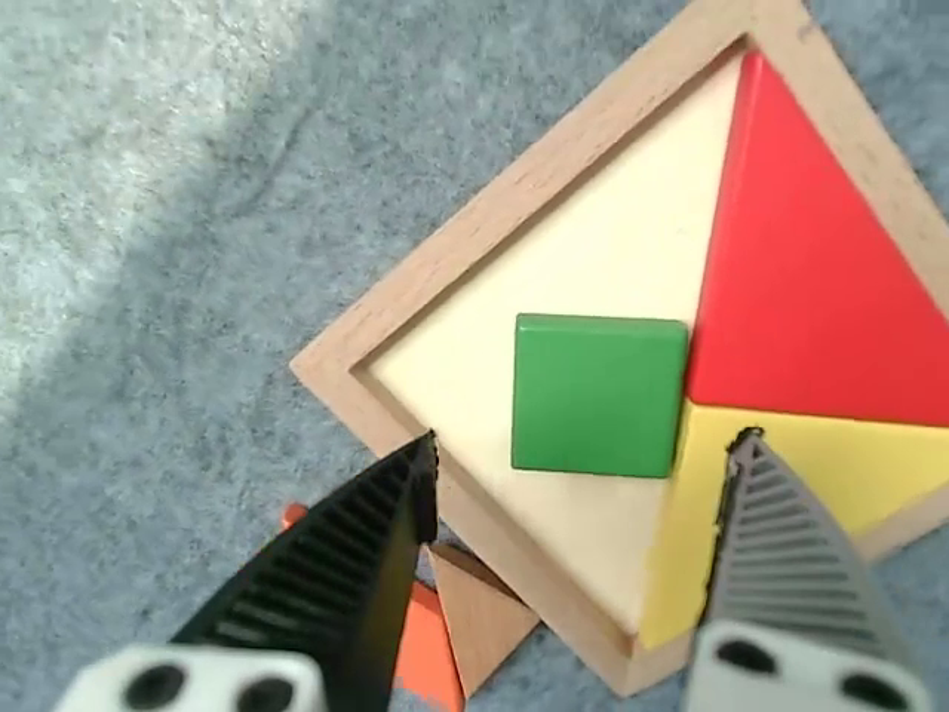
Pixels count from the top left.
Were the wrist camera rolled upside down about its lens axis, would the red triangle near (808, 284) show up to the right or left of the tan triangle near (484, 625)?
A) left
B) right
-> A)
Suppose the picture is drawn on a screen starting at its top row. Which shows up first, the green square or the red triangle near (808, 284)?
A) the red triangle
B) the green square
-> A)
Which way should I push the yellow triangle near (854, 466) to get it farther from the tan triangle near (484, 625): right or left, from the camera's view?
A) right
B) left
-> A)
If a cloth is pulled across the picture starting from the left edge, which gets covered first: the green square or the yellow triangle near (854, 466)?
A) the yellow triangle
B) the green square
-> B)
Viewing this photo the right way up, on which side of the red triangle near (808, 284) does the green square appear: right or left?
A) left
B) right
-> A)
